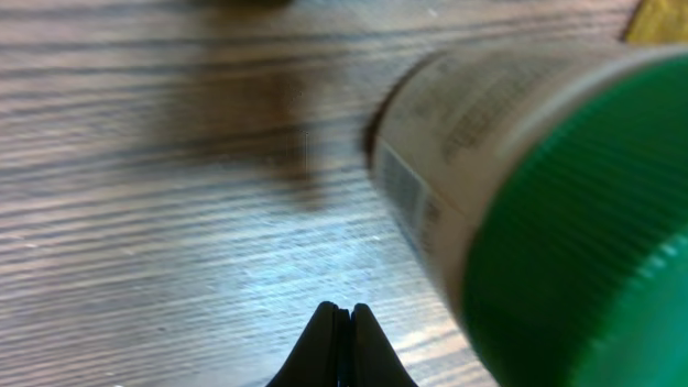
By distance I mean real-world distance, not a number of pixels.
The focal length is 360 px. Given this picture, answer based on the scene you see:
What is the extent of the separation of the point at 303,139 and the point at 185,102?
0.03 m

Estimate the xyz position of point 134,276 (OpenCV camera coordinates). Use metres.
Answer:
(-0.068, 0.027, 0.115)

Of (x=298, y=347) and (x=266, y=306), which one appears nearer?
(x=298, y=347)

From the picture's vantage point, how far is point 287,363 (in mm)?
63

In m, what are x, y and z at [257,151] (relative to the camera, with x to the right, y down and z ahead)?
(-0.026, -0.012, 0.106)

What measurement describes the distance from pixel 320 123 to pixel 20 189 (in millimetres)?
86

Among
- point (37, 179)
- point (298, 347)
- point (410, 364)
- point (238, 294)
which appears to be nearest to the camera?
point (298, 347)

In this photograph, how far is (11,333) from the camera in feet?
0.38

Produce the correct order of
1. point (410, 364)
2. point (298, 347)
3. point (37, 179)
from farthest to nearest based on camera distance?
point (410, 364), point (37, 179), point (298, 347)

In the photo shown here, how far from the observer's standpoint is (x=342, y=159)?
0.364 ft

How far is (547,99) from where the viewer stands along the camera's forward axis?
56mm

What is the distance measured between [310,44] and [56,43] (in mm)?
62

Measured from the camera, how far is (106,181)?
0.333 ft

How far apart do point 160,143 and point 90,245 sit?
1.60 inches

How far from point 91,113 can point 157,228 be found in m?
0.04

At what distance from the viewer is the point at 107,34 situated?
3.43 inches

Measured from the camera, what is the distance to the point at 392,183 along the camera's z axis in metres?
0.09

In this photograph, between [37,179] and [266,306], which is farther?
[266,306]

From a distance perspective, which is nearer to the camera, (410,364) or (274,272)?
(274,272)

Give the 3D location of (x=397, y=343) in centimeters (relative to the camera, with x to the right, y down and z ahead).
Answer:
(2.2, 6.2, 14.8)

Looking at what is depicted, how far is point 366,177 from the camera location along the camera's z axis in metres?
0.12

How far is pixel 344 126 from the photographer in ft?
0.35

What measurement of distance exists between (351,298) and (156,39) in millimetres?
103
